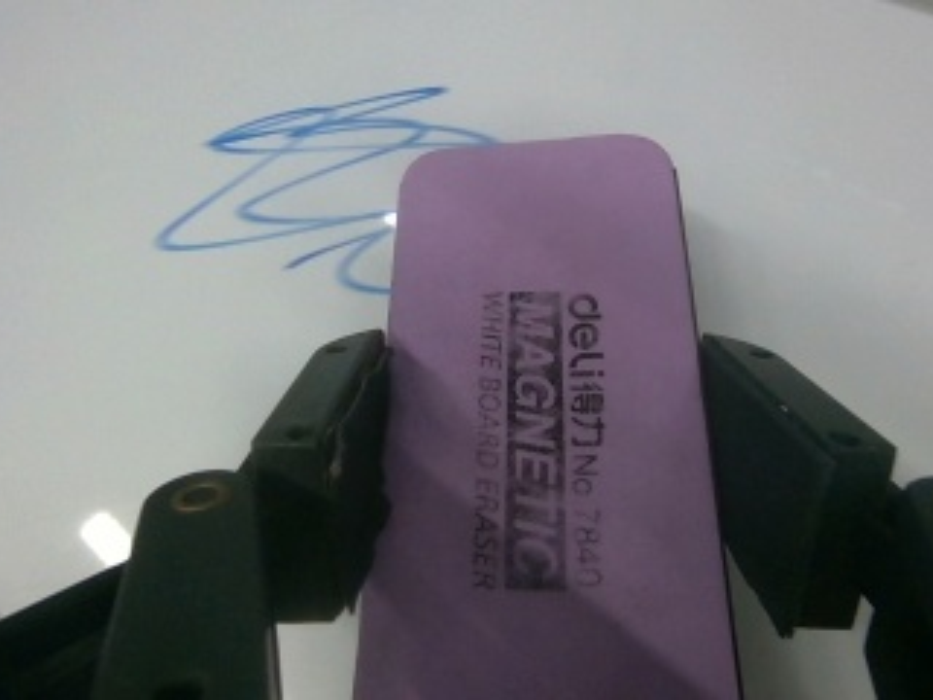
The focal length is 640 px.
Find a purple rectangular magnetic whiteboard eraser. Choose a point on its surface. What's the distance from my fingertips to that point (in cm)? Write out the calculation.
Where the fingertips would meet: at (527, 386), depth ~ 11.2 cm
Purple rectangular magnetic whiteboard eraser: at (543, 593), depth ~ 7.6 cm
Ahead = object depth - fingertip depth = 7.6 - 11.2 = -3.6 cm
Right of the fingertips ~ -0.1 cm
Down from the fingertips ~ 2.3 cm
Distance = sqrt(ahead**2 + right**2 + down**2) = sqrt((-3.6)**2 + (-0.1)**2 + 2.3**2) = 4.3 cm
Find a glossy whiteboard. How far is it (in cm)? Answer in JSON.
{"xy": [135, 156], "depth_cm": 17.0}
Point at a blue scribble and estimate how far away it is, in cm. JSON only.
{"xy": [351, 132], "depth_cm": 16.2}
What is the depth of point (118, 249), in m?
0.157
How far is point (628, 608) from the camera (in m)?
0.075
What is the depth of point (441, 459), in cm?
8.3
